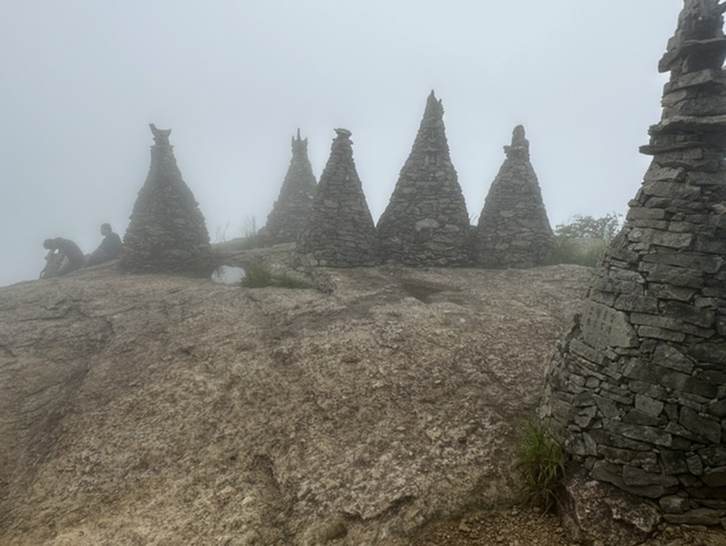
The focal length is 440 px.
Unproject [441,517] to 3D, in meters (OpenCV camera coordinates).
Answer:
(0.88, 2.78, 5.13)

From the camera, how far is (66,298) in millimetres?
13091

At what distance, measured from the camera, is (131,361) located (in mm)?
9060

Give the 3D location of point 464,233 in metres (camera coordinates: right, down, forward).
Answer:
(3.02, -1.21, 13.42)

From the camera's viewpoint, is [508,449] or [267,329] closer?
[508,449]

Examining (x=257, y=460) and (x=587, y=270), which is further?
(x=587, y=270)

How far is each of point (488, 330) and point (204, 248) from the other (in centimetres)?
1143

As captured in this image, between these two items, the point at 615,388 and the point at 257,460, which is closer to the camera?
the point at 615,388

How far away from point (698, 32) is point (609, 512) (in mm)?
5229

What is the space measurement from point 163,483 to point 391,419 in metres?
3.29

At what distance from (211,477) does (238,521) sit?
0.94 m

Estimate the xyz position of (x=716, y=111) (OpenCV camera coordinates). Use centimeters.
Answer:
(378, -174, 484)

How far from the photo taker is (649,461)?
4833 millimetres

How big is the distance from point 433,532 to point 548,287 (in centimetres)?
768

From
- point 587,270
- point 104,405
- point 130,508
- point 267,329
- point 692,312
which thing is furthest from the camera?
point 587,270

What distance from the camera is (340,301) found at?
34.6 ft

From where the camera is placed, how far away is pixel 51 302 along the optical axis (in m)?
12.9

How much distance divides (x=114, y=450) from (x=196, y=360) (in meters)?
2.21

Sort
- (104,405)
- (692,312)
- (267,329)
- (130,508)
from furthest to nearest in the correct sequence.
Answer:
(267,329) → (104,405) → (130,508) → (692,312)

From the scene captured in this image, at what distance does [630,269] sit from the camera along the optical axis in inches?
203

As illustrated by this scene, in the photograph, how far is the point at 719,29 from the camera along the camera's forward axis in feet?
15.9

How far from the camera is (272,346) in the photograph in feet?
28.9

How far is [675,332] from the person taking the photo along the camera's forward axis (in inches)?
190
